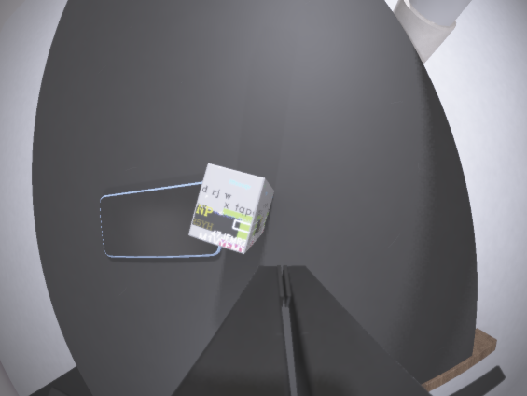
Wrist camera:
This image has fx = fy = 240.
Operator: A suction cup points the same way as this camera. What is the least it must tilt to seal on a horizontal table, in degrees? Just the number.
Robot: 6
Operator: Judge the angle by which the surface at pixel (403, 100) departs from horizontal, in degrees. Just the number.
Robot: 0
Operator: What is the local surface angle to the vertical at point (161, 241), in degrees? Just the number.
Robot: 90
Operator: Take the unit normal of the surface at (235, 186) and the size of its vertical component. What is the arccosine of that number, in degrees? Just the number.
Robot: 0
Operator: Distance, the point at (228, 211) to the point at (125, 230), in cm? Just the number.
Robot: 17
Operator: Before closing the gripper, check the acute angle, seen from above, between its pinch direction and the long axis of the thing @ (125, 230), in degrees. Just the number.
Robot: 8
